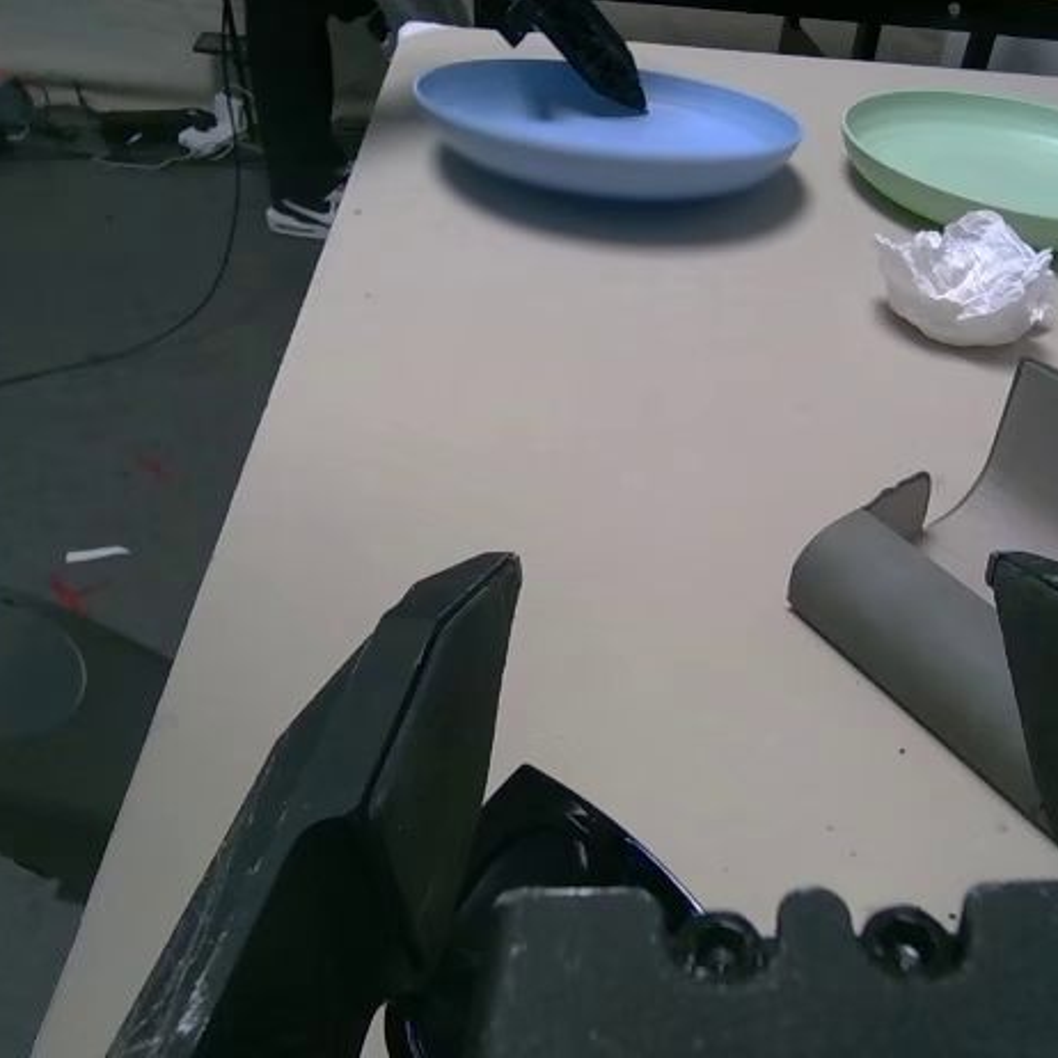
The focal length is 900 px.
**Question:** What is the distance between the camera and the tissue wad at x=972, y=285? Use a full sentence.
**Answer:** The tissue wad at x=972, y=285 has a depth from the camera of 13.3 inches.

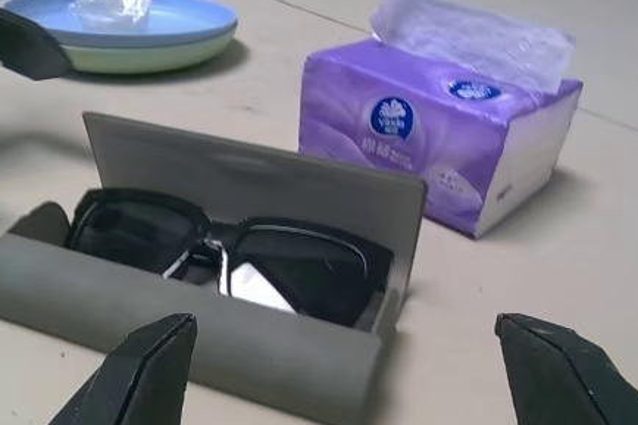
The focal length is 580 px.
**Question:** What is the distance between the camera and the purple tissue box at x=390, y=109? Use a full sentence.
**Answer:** The purple tissue box at x=390, y=109 has a depth from the camera of 11.5 inches.

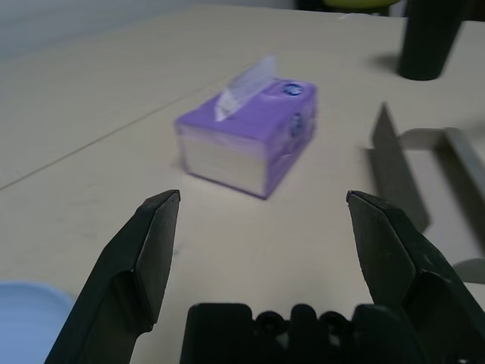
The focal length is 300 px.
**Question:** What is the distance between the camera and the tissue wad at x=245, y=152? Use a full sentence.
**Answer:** The tissue wad at x=245, y=152 has a depth from the camera of 10.1 inches.

